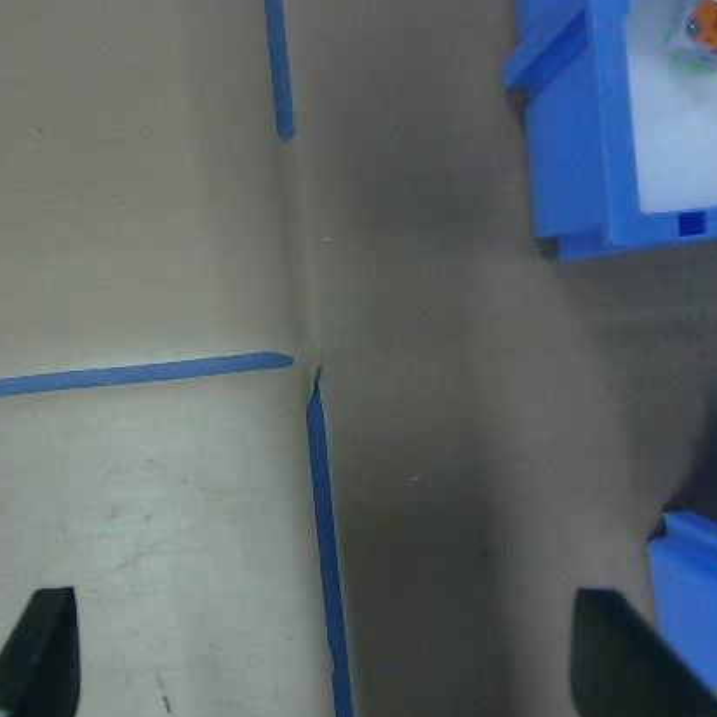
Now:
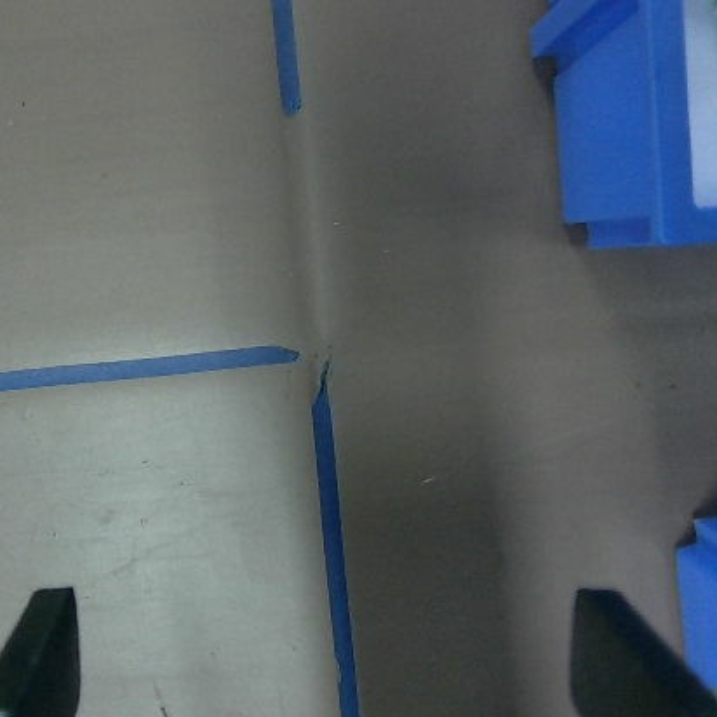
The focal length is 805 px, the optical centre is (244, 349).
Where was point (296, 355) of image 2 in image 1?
[291, 361]
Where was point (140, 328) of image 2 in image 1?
[146, 335]
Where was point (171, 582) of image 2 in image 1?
[174, 575]
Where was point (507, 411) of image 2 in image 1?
[487, 412]
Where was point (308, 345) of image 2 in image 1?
[302, 351]
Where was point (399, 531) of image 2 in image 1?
[388, 526]
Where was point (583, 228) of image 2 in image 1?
[554, 242]
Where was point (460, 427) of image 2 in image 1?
[444, 427]
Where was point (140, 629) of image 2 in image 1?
[144, 621]
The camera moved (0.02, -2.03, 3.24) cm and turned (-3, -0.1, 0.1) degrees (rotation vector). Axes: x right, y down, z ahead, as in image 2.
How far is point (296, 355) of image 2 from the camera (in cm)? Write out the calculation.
In image 1: (291, 361)
Lens distortion: small
Without the rotation = (291, 361) rotated by (3, 0.1, -0.1) degrees = (292, 319)
Disparity in y = 319 - 355 = -36 px
Pixels from centre = 319 - 349 = -30 px
Depth = (focal length · move down - pixels from centre · move ahead) / disparity = (805 · (-2.03) - (-30) · 3.24) / (-36) = (-1634.15 - (-97.2)) / (-36) = -1536.95 / (-36) = 42.7 cm
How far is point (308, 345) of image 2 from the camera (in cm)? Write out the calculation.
In image 1: (302, 351)
Lens distortion: small
Without the rotation = (302, 351) rotated by (3, 0.1, -0.1) degrees = (303, 309)
Disparity in y = 309 - 345 = -36 px
Pixels from centre = 309 - 349 = -40 px
Depth = (focal length · move down - pixels from centre · move ahead) / disparity = (805 · (-2.03) - (-40) · 3.24) / (-36) = (-1634.15 - (-129.6)) / (-36) = -1504.55 / (-36) = 41.8 cm
